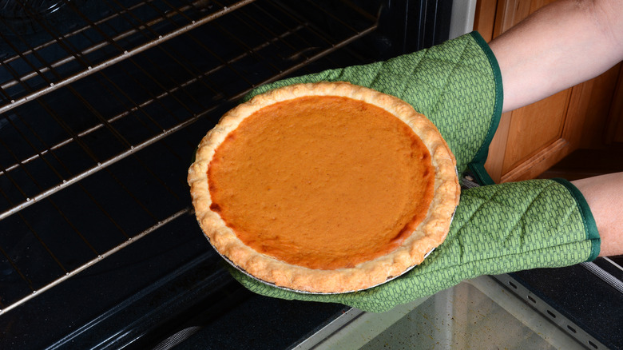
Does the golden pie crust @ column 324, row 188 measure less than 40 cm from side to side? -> Yep.
